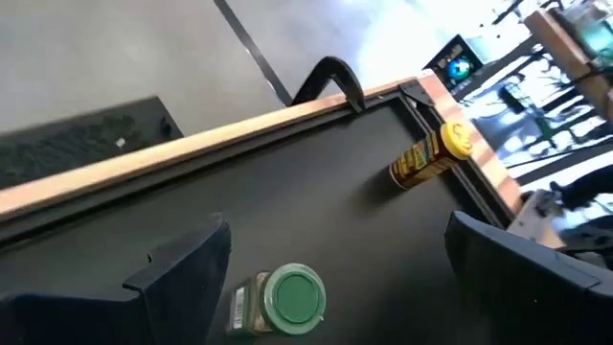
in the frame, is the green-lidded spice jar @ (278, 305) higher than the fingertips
no
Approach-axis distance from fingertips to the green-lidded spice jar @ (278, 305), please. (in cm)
6.0 cm
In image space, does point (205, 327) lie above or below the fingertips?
below
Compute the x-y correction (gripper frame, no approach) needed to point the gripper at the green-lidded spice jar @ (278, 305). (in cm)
left: 3.0 cm and down: 8.9 cm
